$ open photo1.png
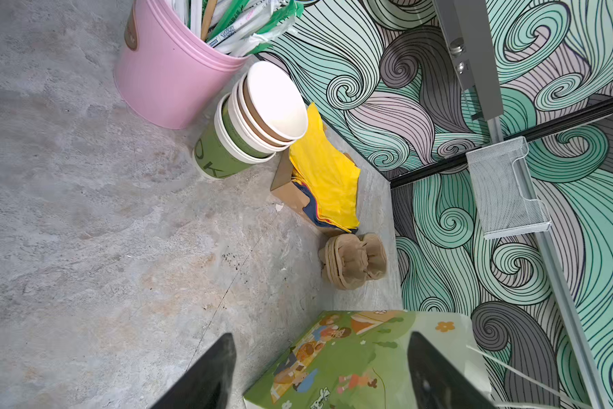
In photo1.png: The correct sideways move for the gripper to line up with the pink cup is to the left.
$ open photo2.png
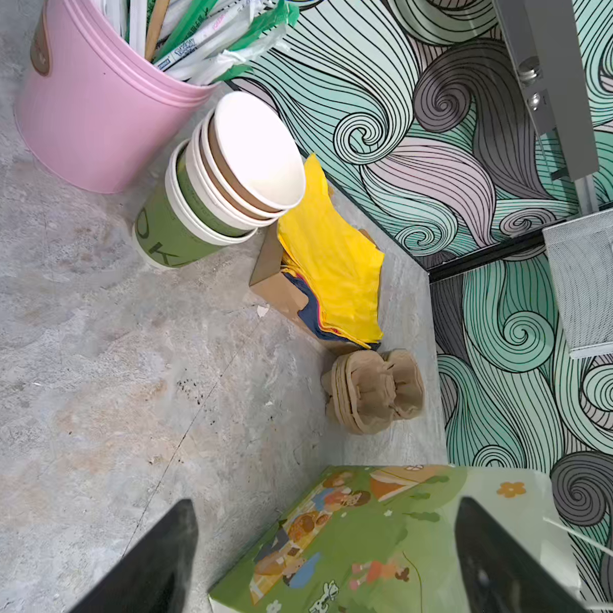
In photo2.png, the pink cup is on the left.
